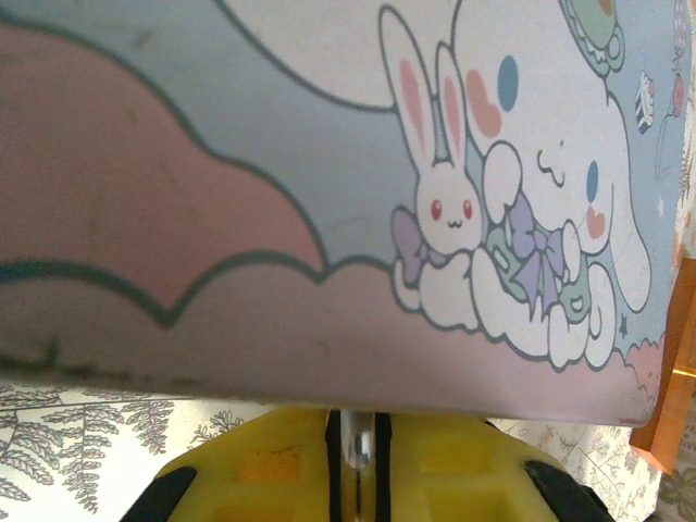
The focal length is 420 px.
depth reading for the spot at (425, 215): 6cm
depth to the spot at (556, 284): 9cm
the spot at (505, 87) camera depth: 8cm
camera range to the spot at (321, 440): 7cm
the spot at (556, 284) to the spot at (520, 160) straight line: 3cm
the spot at (227, 440) to the spot at (458, 17) dist: 8cm
